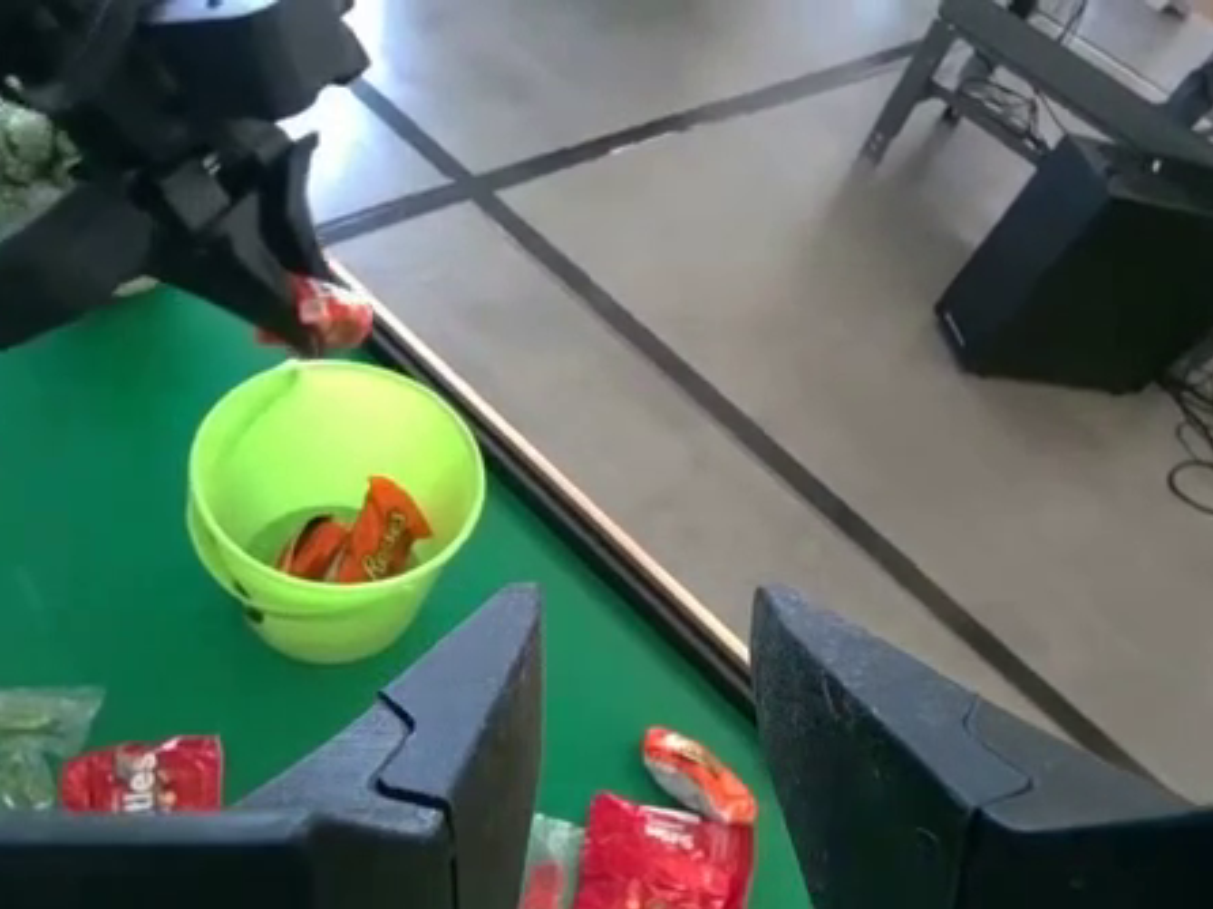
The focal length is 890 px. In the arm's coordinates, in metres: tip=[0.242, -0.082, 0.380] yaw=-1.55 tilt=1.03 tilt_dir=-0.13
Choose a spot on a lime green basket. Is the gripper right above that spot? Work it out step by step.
Lime green basket: at (327, 423)
Going straight down, the gripper lands: below the image
Offset right in the image ≈ -0.086 m
Offset up in the image ≈ 0.287 m
Image right, in the arm's axes = (cos(yaw), sin(yaw)) = (cos(-1.55), sin(-1.55)) = (0.021, -1.000)
Image up, in the arm's axes = (-sin(yaw), cos(yaw)) = (1.000, 0.021)
Move = offset right × image right + offset up × image up = -0.086 × (0.021, -1.000) + 0.287 × (1.000, 0.021) = (0.285, 0.092) m
Goal = tip + move = (0.242, -0.082) + (0.285, 0.092) = (0.527, 0.010) m
Distance to move = √(0.285² + 0.092²) = 0.299 m
Lined up (within 0.02 m)? 0.299 ≥ 0.02, so no
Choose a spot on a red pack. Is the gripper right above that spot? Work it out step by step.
Red pack: at (664, 866)
Going straight down, the gripper lands: below the image
Offset right in the image ≈ 0.130 m
Offset up in the image ≈ 0.072 m
Image right, in the arm's axes = (cos(yaw), sin(yaw)) = (cos(-1.55), sin(-1.55)) = (0.021, -1.000)
Image up, in the arm's axes = (-sin(yaw), cos(yaw)) = (1.000, 0.021)
Move = offset right × image right + offset up × image up = 0.130 × (0.021, -1.000) + 0.072 × (1.000, 0.021) = (0.075, -0.128) m
Goal = tip + move = (0.242, -0.082) + (0.075, -0.128) = (0.317, -0.210) m
Distance to move = √(0.075² + (-0.128)²) = 0.148 m
Lined up (within 0.02 m)? 0.148 ≥ 0.02, so no
